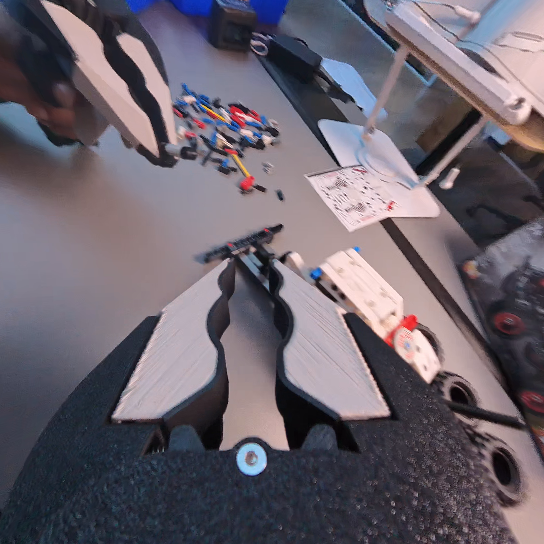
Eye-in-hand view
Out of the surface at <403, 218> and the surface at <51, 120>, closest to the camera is the surface at <51, 120>.
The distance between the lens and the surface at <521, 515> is twenty-four centimetres.
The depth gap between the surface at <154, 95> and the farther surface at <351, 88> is one hundred twelve centimetres.
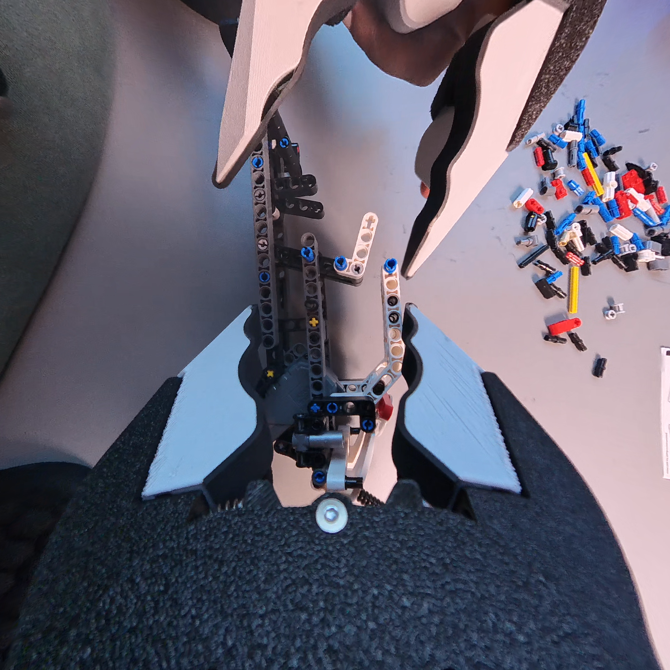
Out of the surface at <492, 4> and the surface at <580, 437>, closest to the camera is the surface at <492, 4>.
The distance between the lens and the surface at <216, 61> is twenty-one centimetres.
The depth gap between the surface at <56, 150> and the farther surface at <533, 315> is five centimetres.
